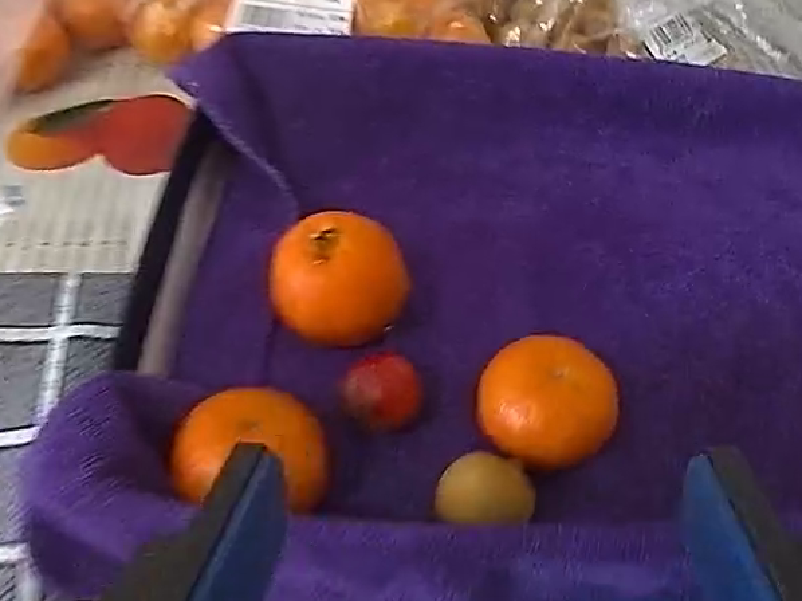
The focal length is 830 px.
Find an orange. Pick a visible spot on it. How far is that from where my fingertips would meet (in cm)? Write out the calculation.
Where the fingertips would meet: pixel (486, 465), depth ≈ 13.1 cm
Orange: pixel (547, 399), depth ≈ 22.3 cm
Forward = object depth - fingertip depth = 22.3 - 13.1 = 9.2 cm
Right of the fingertips ≈ 1.7 cm
Down from the fingertips ≈ 0.6 cm
Straight-line distance = sqrt(forward^2 + right^2 + down^2) = sqrt(9.2^2 + 1.7^2 + 0.6^2) = 9.4 cm
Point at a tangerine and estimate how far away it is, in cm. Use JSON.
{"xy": [256, 411], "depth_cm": 20.5}
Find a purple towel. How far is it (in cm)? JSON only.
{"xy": [688, 223], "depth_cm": 31.5}
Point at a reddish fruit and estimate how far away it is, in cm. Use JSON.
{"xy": [382, 393], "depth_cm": 22.7}
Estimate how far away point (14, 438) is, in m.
0.216
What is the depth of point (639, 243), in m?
0.304
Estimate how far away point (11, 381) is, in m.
0.229
